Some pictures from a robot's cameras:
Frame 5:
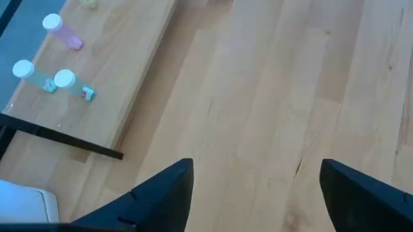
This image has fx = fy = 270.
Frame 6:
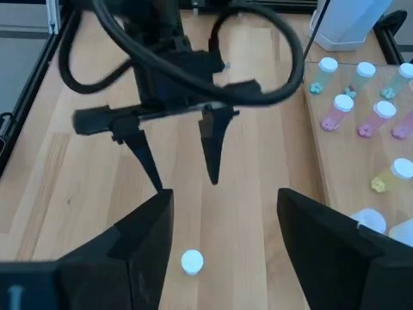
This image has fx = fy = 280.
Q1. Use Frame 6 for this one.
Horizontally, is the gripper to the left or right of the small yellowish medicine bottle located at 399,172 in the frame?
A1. Left.

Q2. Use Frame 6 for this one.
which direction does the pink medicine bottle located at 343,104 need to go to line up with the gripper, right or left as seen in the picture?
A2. Left.

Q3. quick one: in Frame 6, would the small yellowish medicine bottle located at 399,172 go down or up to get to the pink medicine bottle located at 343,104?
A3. Up.

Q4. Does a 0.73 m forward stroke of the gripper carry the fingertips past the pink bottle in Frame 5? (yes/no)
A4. Yes.

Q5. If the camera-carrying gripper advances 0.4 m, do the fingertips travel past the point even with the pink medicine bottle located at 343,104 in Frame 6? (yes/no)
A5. Yes.

